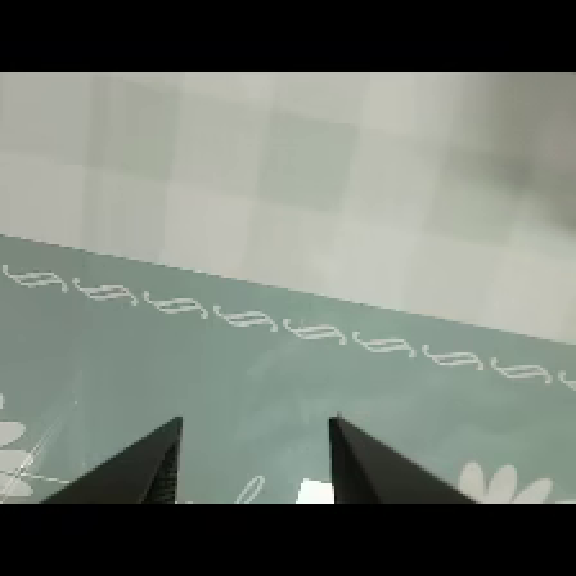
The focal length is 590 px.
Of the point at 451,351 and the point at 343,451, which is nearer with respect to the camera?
the point at 343,451

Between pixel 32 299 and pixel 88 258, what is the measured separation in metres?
0.038

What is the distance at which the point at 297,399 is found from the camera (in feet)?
1.026

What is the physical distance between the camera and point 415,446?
318 millimetres

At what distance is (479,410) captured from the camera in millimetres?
308

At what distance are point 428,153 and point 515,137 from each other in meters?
0.038

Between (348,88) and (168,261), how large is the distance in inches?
4.50

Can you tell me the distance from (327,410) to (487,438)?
3.38 inches

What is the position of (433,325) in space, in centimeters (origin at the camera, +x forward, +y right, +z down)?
(29.4, 9.1, 0.2)

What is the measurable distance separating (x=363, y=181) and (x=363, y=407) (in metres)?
0.118

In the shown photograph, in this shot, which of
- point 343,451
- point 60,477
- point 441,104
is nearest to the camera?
point 343,451

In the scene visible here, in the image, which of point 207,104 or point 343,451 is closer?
point 343,451

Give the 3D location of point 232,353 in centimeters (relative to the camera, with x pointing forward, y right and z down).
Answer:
(30.5, -0.9, 1.7)

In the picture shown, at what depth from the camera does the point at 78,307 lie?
0.987 ft

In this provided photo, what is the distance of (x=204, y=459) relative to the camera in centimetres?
33.0

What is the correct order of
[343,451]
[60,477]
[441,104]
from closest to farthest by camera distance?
[343,451] → [441,104] → [60,477]

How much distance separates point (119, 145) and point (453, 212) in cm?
15.7

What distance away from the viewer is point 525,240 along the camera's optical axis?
0.910 feet

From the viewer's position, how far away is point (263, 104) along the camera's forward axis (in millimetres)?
261

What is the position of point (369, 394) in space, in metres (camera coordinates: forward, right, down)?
(0.309, 0.062, 0.039)

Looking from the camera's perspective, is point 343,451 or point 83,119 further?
point 83,119

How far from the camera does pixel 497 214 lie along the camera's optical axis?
27.4 cm

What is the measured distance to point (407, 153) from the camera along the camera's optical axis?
26.6 centimetres
